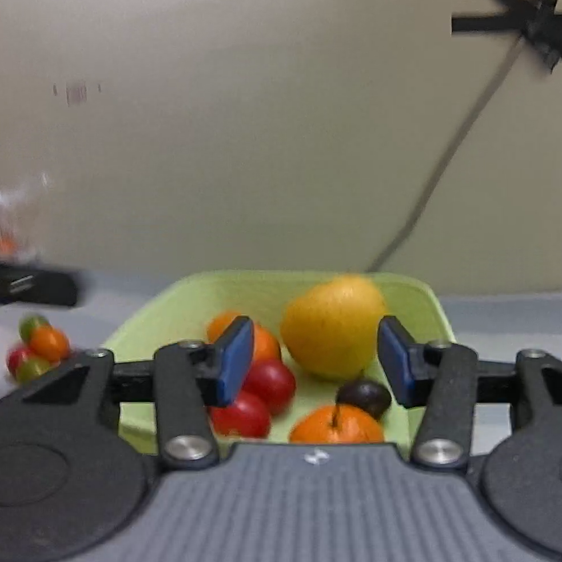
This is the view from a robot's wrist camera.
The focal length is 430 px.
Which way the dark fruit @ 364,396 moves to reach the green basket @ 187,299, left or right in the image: left.
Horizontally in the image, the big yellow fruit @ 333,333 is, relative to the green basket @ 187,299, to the right.
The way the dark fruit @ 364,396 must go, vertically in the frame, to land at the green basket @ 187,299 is up.
